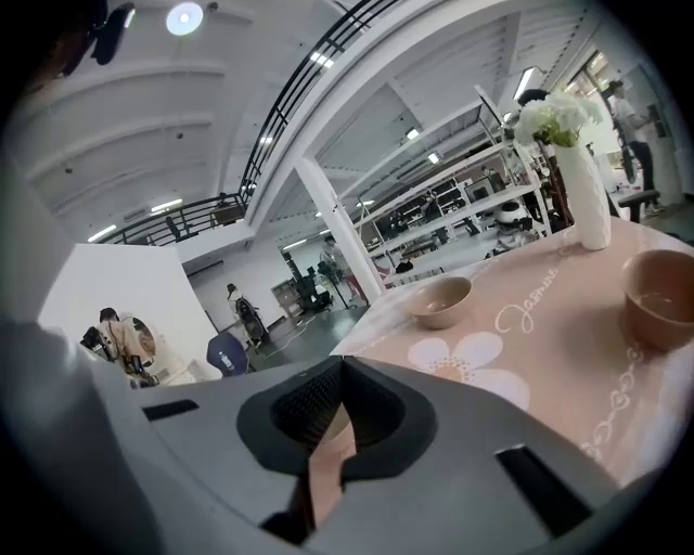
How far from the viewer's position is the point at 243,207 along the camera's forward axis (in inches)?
147.16

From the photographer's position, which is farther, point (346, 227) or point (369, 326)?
point (346, 227)

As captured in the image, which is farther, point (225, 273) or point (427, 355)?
point (225, 273)

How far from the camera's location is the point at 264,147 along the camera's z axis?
8.592ft

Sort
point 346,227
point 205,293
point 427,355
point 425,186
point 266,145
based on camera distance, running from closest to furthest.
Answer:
point 427,355
point 425,186
point 346,227
point 266,145
point 205,293

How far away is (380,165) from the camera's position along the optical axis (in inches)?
59.33

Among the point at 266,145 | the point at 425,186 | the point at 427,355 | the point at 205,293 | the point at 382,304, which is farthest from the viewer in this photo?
the point at 205,293

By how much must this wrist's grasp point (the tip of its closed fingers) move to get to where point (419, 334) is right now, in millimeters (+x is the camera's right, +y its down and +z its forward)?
(135, 50, 154)

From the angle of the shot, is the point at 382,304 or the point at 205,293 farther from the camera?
the point at 205,293

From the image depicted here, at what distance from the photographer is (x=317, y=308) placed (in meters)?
3.94

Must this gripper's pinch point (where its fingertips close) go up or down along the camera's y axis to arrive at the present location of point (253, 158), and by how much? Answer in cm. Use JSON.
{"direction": "up", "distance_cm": 256.6}

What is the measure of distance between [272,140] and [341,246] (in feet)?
7.96

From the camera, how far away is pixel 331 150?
94.99 inches

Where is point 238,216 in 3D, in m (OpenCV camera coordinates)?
(-2.781, -1.531, 3.666)

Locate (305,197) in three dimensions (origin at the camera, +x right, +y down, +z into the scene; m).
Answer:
(-0.996, -1.925, 3.781)

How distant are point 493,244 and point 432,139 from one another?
1.24 metres

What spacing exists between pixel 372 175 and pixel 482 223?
145.2 centimetres

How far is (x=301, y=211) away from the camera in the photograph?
4.57 m

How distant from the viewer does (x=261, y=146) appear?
2421 mm

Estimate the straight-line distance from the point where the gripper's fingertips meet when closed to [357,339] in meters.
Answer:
0.27

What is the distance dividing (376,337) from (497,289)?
24.9cm

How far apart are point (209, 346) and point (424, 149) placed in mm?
3299

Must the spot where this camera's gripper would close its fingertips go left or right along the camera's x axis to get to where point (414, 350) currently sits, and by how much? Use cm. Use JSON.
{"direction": "right", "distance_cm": 11.5}

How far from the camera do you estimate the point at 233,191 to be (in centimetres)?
571.6

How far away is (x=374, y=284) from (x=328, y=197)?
1300 mm

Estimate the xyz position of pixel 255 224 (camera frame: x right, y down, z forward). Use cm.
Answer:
(-207.7, -116.4, 341.7)

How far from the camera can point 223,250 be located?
139.70 inches
